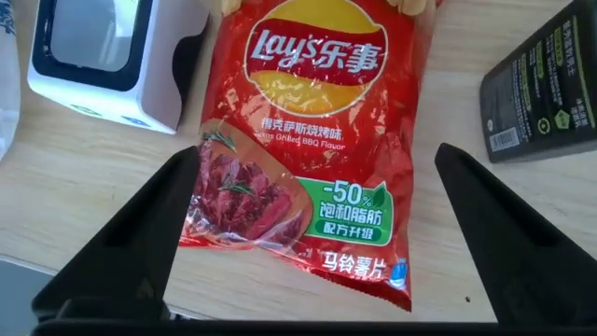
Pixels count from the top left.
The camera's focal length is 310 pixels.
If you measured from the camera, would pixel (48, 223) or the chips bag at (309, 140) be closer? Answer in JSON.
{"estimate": "chips bag at (309, 140)"}
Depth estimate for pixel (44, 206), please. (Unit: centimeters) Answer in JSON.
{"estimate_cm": 27.1}
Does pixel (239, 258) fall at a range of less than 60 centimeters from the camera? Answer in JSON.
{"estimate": true}
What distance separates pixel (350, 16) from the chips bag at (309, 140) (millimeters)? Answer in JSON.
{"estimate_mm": 85}
